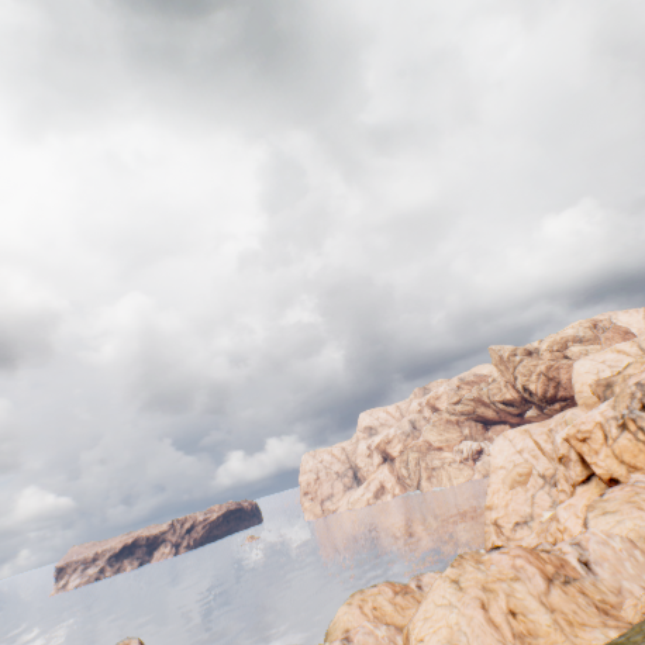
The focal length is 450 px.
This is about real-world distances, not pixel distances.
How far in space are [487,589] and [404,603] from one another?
28096mm

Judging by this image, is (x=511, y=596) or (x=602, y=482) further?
(x=602, y=482)

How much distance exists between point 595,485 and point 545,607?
45.1 m

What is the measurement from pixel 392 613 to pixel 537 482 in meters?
43.2

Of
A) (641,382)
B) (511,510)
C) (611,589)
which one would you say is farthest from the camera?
(511,510)

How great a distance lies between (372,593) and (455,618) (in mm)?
29434

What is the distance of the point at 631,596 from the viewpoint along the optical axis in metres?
28.2

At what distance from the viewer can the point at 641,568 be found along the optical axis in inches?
1227

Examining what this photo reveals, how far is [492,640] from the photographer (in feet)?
81.9

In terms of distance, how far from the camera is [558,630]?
83.7 ft

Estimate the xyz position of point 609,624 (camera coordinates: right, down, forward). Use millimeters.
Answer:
(15161, 15925, 25835)

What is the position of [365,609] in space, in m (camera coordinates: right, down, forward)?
(4.33, 29.91, 50.02)

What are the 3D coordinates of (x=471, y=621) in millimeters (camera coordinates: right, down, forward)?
(7893, 15950, 25814)

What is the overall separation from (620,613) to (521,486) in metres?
60.3

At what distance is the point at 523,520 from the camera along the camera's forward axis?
81.0m

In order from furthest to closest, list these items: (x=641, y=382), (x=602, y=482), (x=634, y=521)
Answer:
(x=602, y=482) → (x=641, y=382) → (x=634, y=521)

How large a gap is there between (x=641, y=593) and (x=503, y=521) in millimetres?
59525

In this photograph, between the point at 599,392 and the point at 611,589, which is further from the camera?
the point at 599,392

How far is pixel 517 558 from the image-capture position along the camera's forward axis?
29.6m

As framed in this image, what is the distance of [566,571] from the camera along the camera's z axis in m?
29.3

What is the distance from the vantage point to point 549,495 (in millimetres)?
78213

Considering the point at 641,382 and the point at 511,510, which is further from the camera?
the point at 511,510

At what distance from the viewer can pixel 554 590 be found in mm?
27559
